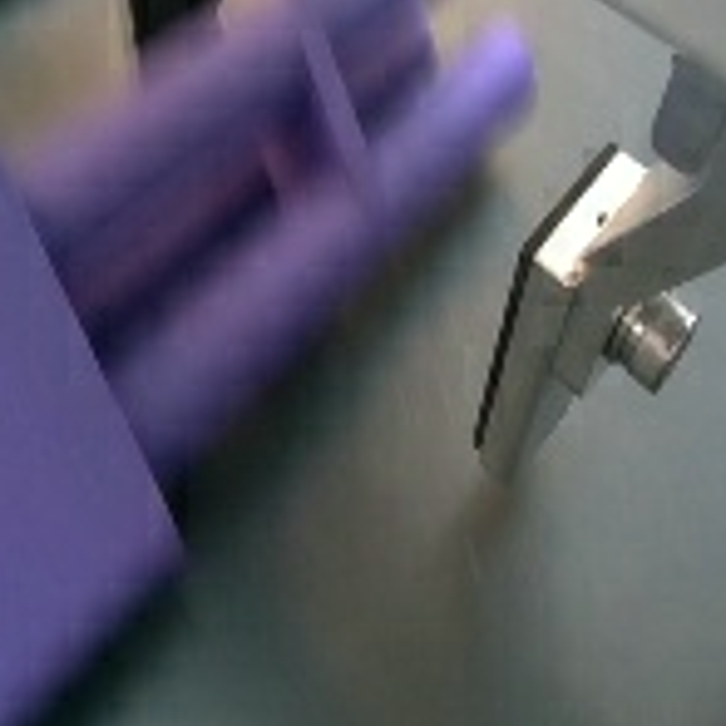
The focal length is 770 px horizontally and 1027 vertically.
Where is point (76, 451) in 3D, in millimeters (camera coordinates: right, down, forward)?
(-39, 9, 101)

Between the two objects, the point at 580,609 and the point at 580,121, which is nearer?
the point at 580,609

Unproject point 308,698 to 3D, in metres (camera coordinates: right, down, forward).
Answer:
(-0.009, 0.040, 0.120)

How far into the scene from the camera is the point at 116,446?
104mm

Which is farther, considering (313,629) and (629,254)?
(313,629)

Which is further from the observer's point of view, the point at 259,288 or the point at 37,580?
the point at 259,288

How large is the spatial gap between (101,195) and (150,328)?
0.82 inches

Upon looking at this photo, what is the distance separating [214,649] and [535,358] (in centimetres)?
6.1

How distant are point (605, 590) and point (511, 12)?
128 millimetres

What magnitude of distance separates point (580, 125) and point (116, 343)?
0.403 ft

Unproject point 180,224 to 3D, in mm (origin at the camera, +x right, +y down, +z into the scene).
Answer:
(-32, -18, 131)

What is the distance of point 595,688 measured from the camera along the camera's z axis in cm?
12.6

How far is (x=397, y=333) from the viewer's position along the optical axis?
0.514ft

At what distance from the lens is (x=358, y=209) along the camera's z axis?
0.14 metres

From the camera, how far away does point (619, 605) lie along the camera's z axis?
0.13 m

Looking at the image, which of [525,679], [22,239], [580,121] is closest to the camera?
[22,239]

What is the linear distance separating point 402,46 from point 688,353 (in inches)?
2.93

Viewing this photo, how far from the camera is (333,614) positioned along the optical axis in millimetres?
127

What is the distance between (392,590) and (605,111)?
4.51 inches

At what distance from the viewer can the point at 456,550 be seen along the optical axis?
0.442 feet

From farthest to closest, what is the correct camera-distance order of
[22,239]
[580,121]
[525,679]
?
[580,121] → [525,679] → [22,239]

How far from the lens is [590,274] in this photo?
110 mm

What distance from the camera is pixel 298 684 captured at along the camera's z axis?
0.12 m
